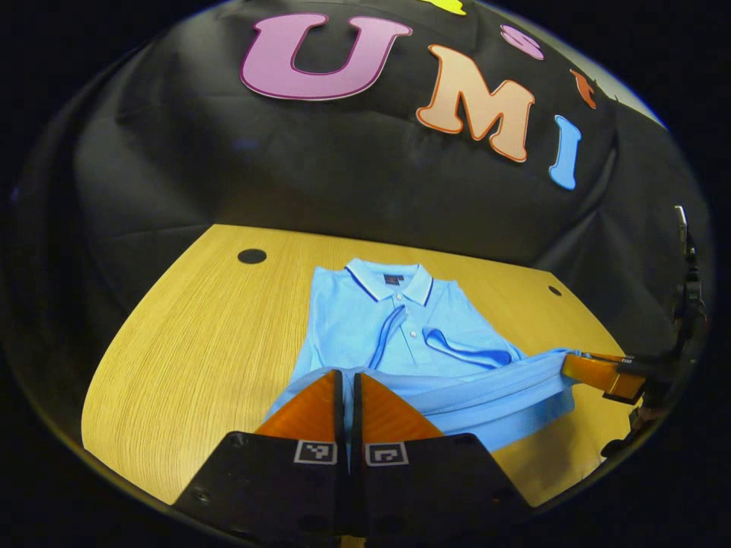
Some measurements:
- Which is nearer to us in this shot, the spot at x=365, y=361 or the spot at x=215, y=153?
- The spot at x=365, y=361
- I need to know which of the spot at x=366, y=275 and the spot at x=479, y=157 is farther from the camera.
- The spot at x=479, y=157
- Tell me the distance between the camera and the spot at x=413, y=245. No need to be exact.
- Approx. 0.55 meters
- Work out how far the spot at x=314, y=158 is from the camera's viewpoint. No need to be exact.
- Approx. 0.41 meters
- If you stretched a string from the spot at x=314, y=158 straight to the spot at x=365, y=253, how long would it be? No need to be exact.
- Approx. 0.24 meters
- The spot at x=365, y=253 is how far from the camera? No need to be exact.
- Approx. 0.48 meters
